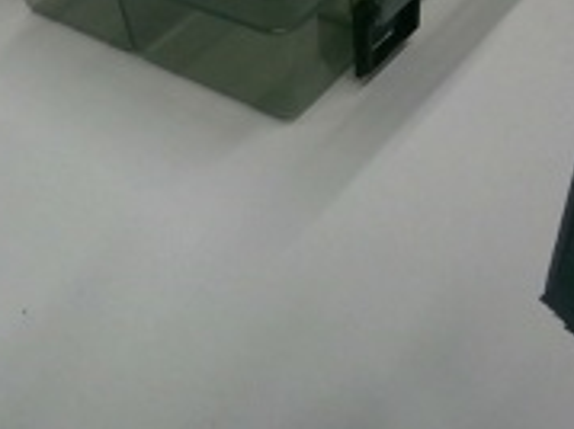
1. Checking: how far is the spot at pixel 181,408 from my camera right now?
14.5 centimeters
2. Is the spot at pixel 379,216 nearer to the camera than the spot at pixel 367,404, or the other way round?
The spot at pixel 367,404
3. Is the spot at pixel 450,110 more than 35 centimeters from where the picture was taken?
No
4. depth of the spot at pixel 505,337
15.2 centimeters
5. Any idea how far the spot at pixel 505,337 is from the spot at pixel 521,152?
5.5 centimeters
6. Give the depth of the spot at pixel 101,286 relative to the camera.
16.7 centimeters
